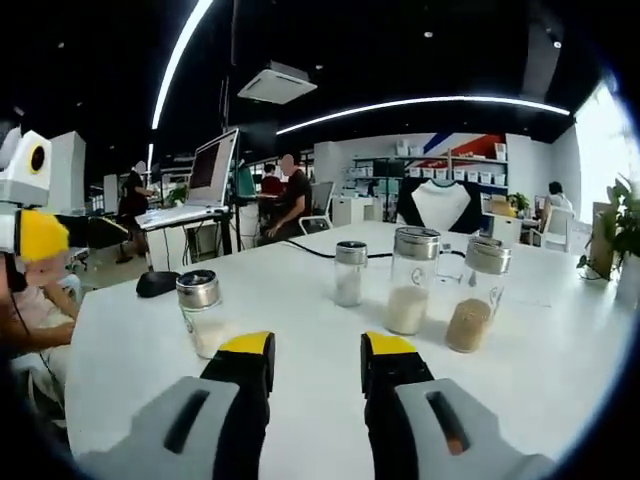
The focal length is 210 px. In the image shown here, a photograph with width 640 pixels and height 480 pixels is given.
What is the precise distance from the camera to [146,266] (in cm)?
232.5

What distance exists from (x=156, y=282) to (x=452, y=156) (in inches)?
210.76

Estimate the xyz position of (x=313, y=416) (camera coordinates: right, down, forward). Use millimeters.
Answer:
(-3, 143, 125)

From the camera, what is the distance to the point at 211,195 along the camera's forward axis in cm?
60.1

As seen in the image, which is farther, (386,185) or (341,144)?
(341,144)

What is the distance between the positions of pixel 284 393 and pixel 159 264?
2011mm

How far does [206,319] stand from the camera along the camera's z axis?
17.1cm

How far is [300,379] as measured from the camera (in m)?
0.17

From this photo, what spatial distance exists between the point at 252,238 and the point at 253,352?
206.8 centimetres

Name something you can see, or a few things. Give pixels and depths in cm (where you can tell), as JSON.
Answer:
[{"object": "white table", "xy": [559, 390]}, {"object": "seasoning bottle", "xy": [198, 310], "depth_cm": 16.5}]

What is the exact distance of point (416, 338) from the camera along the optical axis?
0.710 feet

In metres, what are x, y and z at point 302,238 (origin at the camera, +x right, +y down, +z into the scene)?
(-0.050, -0.003, 0.724)

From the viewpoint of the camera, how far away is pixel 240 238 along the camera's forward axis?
186.4cm

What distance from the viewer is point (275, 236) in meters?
2.09

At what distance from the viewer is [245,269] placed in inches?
17.53

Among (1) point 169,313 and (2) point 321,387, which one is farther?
(1) point 169,313

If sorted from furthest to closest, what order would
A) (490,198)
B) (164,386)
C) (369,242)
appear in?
(490,198)
(369,242)
(164,386)

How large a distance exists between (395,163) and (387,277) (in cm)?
359.5
